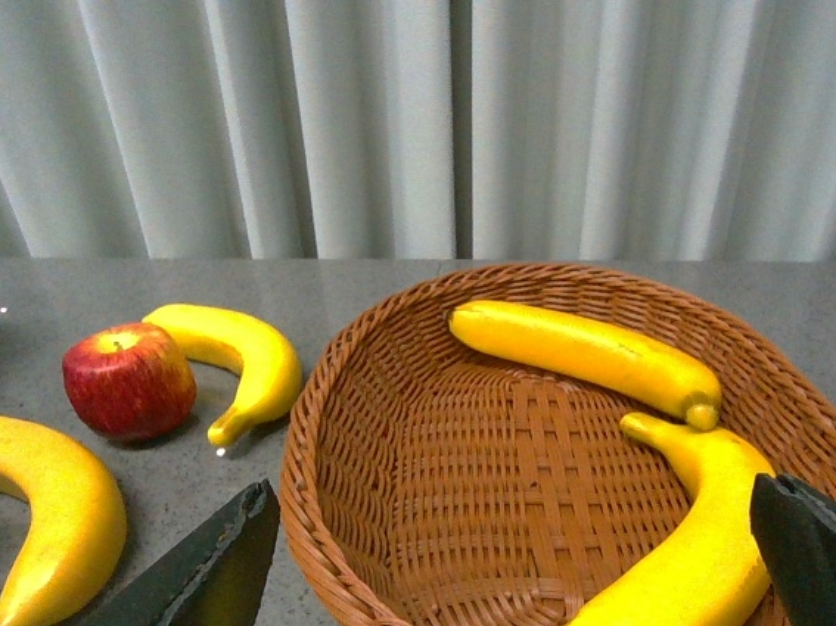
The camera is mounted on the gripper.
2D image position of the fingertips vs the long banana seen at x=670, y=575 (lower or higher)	higher
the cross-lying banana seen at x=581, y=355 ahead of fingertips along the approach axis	25.8 centimetres
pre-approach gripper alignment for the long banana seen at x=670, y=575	7.7 centimetres to the right; 11.4 centimetres down
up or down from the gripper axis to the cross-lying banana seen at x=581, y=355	down
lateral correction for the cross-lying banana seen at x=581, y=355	7.8 centimetres to the right
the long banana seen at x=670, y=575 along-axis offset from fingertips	7.7 centimetres
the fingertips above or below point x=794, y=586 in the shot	above
